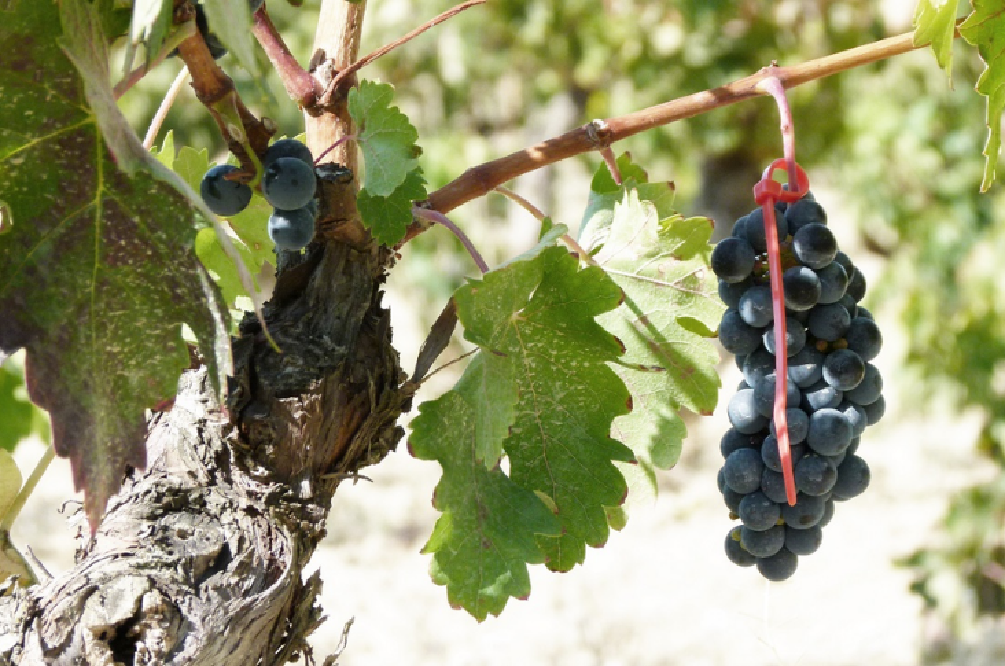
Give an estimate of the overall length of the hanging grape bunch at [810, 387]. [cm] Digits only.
14.2
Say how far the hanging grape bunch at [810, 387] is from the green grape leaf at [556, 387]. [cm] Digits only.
9.5
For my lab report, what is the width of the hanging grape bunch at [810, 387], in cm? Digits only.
5.2
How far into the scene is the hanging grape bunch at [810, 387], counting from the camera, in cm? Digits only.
56.8
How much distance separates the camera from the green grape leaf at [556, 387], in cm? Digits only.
58.1
